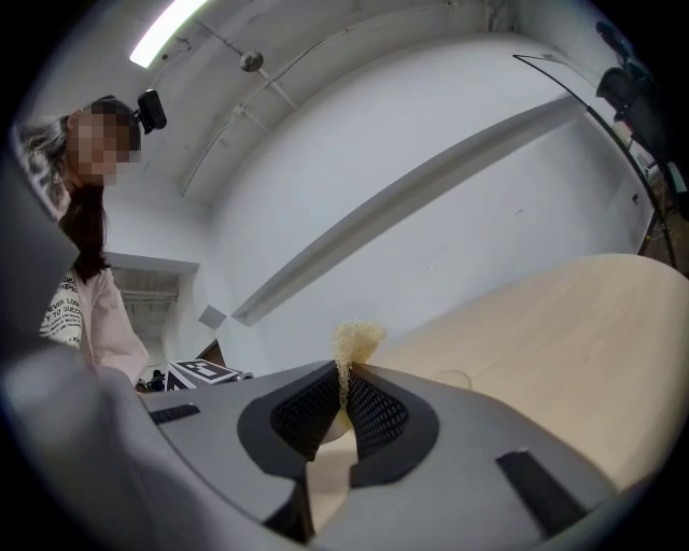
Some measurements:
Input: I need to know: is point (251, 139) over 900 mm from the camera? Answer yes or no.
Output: Yes
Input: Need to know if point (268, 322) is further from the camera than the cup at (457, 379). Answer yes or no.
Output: Yes
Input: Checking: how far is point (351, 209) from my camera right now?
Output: The depth at point (351, 209) is 880 mm.
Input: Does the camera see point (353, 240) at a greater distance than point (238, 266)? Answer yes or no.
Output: No
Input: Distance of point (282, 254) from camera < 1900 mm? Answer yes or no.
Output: Yes
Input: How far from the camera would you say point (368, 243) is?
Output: In this image, the depth of point (368, 243) is roughly 980 mm.
